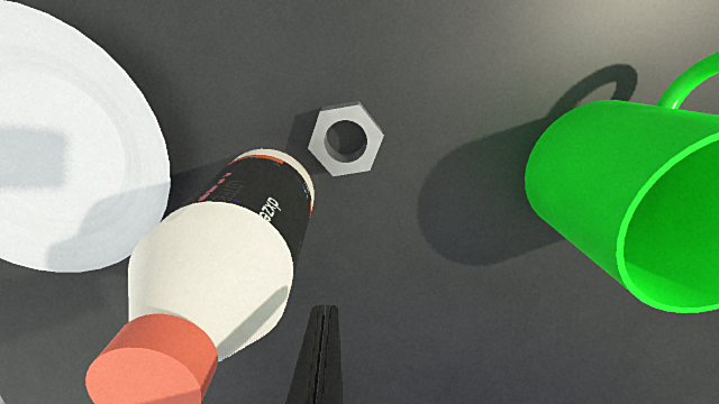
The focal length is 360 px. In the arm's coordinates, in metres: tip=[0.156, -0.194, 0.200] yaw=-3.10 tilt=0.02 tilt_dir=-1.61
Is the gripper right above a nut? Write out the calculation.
Nut: at (342, 159)
Spot straight below the gripper: (338, 186)
Offset right in the image ≈ 0.003 m
Offset up in the image ≈ 0.022 m
Image right, in the arm's axes = (cos(yaw), sin(yaw)) = (cos(-3.10), sin(-3.10)) = (-0.999, -0.042)
Image up, in the arm's axes = (-sin(yaw), cos(yaw)) = (0.042, -0.999)
Move = offset right × image right + offset up × image up = 0.003 × (-0.999, -0.042) + 0.022 × (0.042, -0.999) = (-0.002, -0.022) m
New position = tip + move = (0.156, -0.194) + (-0.002, -0.022) = (0.154, -0.216) m
Length of the move = √((-0.002)² + (-0.022)²) = 0.022 m
Lined up (within 0.02 m)? 0.022 ≥ 0.02, so no
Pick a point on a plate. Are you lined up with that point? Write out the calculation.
Plate: at (72, 149)
Spot straight below the gripper: (338, 186)
Offset right in the image ≈ -0.164 m
Offset up in the image ≈ 0.028 m
Image right, in the arm's axes = (cos(yaw), sin(yaw)) = (cos(-3.10), sin(-3.10)) = (-0.999, -0.042)
Image up, in the arm's axes = (-sin(yaw), cos(yaw)) = (0.042, -0.999)
Move = offset right × image right + offset up × image up = -0.164 × (-0.999, -0.042) + 0.028 × (0.042, -0.999) = (0.165, -0.021) m
New position = tip + move = (0.156, -0.194) + (0.165, -0.021) = (0.321, -0.215) m
Length of the move = √(0.165² + (-0.021)²) = 0.166 m
Lined up (within 0.02 m)? 0.166 ≥ 0.02, so no
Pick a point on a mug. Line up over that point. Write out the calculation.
Mug: at (613, 174)
Spot straight below the gripper: (338, 186)
Offset right in the image ≈ 0.127 m
Offset up in the image ≈ 0.029 m
Image right, in the arm's axes = (cos(yaw), sin(yaw)) = (cos(-3.10), sin(-3.10)) = (-0.999, -0.042)
Image up, in the arm's axes = (-sin(yaw), cos(yaw)) = (0.042, -0.999)
Move = offset right × image right + offset up × image up = 0.127 × (-0.999, -0.042) + 0.029 × (0.042, -0.999) = (-0.126, -0.034) m
New position = tip + move = (0.156, -0.194) + (-0.126, -0.034) = (0.030, -0.228) m
Length of the move = √((-0.126)² + (-0.034)²) = 0.131 m
Lined up to begin with (within 0.02 m)? 0.131 ≥ 0.02, so no
